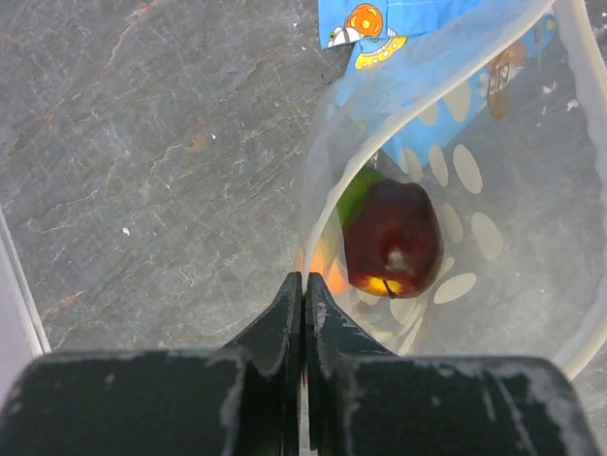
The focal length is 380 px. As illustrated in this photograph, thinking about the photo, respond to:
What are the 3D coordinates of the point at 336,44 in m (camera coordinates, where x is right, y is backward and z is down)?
(0.031, -0.349, -0.170)

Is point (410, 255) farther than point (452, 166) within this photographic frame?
No

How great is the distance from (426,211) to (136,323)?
33.4 centimetres

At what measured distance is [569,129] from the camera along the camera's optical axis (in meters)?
0.324

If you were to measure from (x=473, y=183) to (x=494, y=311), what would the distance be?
12.0 cm

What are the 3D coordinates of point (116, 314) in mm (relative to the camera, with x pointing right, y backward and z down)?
(-210, -427, 98)

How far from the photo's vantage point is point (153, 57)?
0.391 metres

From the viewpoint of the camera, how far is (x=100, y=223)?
421mm

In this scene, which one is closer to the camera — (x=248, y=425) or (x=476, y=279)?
(x=248, y=425)

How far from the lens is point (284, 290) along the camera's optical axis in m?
0.121

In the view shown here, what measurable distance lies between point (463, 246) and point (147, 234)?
1.059 ft

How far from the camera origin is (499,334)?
0.343 m

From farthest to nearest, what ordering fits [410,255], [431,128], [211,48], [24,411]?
1. [211,48]
2. [431,128]
3. [410,255]
4. [24,411]

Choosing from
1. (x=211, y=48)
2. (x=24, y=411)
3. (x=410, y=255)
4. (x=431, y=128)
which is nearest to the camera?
(x=24, y=411)

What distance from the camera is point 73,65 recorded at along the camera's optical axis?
1.346 feet

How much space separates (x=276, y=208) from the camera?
1.246 feet

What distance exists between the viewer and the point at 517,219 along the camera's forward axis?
339 mm

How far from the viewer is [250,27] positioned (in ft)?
1.210

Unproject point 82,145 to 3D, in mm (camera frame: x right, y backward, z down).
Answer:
(-242, -417, -91)

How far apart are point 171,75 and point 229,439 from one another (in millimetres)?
419

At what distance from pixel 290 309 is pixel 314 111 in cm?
29.3

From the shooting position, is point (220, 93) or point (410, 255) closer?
point (410, 255)

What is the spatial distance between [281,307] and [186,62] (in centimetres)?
35.7
